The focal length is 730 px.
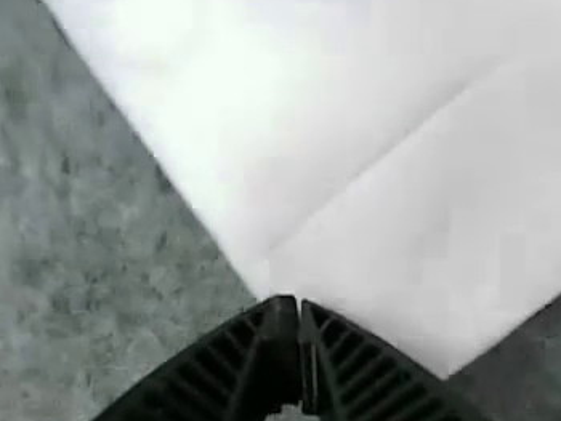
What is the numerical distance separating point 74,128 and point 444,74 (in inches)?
3.33

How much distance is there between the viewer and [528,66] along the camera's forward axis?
0.514 ft

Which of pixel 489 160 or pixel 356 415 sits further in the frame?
pixel 489 160

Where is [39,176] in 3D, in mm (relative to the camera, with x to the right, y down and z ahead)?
(-55, -8, 170)

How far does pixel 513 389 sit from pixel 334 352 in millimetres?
83

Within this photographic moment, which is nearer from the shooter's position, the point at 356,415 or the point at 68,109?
the point at 356,415

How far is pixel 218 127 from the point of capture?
0.16 meters

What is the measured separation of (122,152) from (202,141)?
0.02 meters

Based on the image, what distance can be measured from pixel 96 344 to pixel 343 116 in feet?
0.26

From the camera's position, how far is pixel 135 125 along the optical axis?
0.550 feet

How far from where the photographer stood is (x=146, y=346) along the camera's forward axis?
17.3 centimetres

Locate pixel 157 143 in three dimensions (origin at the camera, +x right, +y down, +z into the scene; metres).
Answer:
(-0.028, -0.015, 0.166)

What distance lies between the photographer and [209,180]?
16.4 centimetres

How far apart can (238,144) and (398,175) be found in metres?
0.04

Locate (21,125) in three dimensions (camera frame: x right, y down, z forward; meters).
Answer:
(-0.058, -0.019, 0.169)

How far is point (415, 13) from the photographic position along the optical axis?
0.16m

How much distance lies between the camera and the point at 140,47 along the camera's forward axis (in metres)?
0.16

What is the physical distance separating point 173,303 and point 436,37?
85 millimetres

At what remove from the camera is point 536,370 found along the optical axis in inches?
7.00

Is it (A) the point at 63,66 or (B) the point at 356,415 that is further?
(A) the point at 63,66

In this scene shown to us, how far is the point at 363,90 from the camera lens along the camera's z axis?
0.16 meters
